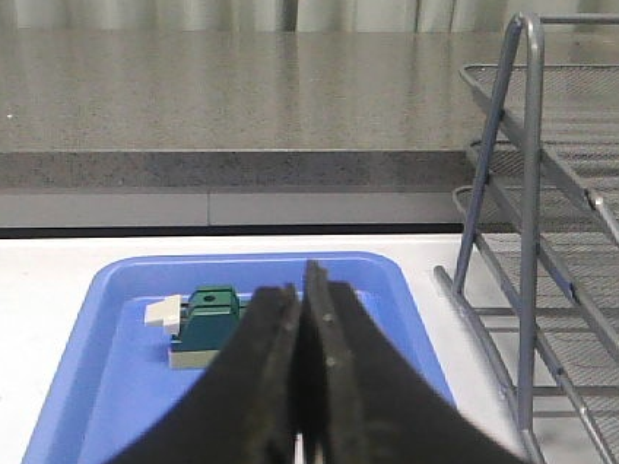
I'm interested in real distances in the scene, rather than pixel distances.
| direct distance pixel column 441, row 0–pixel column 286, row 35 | 0.292 m |
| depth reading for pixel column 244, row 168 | 0.713 m |
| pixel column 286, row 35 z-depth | 1.243 m |
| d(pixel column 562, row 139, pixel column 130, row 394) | 0.381 m |
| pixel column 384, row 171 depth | 0.723 m |
